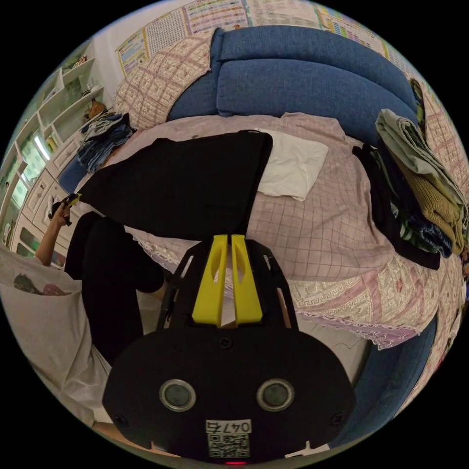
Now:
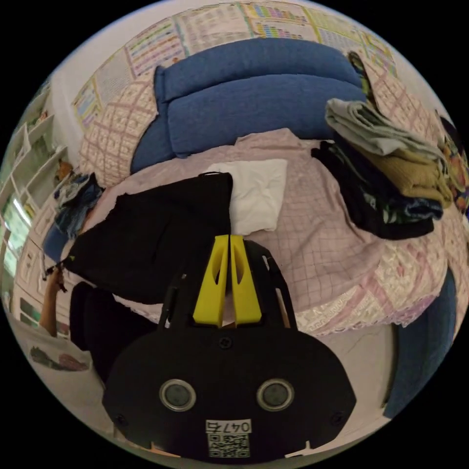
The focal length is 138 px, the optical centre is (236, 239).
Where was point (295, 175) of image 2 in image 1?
[333, 162]
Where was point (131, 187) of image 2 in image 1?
[165, 133]
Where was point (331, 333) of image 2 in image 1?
[321, 317]
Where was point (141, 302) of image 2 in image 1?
[152, 233]
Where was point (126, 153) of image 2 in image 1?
[167, 99]
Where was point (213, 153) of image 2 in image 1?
[256, 119]
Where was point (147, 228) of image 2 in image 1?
[177, 169]
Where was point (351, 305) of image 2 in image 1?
[349, 295]
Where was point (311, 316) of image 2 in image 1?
[312, 291]
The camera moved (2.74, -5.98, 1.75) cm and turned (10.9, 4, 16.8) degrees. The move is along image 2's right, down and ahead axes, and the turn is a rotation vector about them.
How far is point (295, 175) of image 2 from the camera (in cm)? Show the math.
In image 1: (333, 162)
Lens distortion: too large to triangulate
Depth by eye ≈ 50.5 cm
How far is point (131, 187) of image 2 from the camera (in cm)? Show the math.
In image 1: (165, 133)
Lens distortion: too large to triangulate
Depth by eye ≈ 85.4 cm
